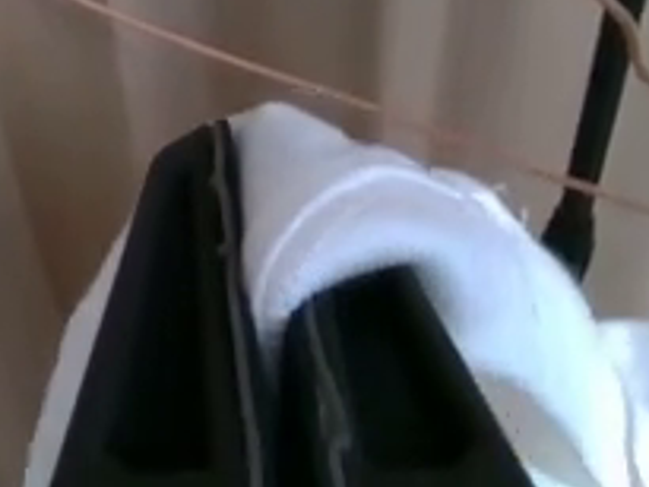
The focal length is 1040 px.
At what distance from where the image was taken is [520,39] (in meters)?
0.81

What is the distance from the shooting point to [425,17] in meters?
0.77

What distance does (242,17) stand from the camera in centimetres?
70.0

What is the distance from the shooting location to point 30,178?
0.72 m

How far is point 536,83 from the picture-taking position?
848mm

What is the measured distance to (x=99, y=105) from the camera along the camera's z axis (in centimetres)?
69.8

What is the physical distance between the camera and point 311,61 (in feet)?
2.48

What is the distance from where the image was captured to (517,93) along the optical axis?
848 mm
